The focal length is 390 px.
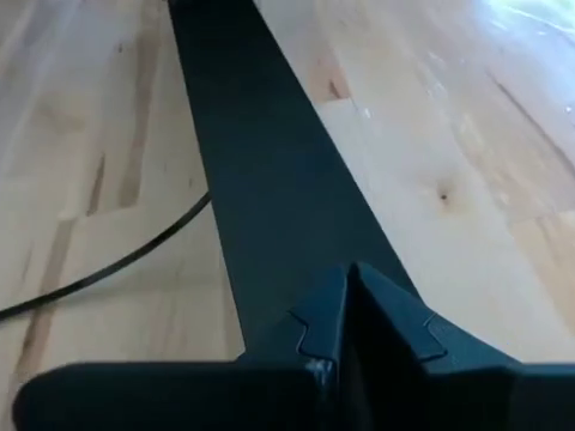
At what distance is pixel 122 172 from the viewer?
216mm

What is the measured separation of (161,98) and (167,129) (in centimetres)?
3.2

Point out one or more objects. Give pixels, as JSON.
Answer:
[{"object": "thin dark cord", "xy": [78, 285]}]

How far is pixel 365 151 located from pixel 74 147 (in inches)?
6.59

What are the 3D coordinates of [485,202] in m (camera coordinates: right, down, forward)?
(0.090, -0.006, 0.171)

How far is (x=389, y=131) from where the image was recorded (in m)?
0.206

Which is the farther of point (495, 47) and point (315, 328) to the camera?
point (495, 47)

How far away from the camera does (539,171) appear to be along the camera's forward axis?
17.6cm

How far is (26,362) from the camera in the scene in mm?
159

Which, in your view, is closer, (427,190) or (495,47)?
(427,190)

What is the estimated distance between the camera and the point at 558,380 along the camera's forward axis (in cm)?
3.2

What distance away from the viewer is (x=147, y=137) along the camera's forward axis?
0.231 meters

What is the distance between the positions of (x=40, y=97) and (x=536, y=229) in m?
0.307

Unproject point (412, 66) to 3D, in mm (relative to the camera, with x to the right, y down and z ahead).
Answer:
(78, -93, 236)

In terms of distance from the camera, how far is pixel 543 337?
5.27 inches

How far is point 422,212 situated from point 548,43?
159 millimetres

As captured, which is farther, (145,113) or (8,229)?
(145,113)

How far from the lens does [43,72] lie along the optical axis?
11.51 inches
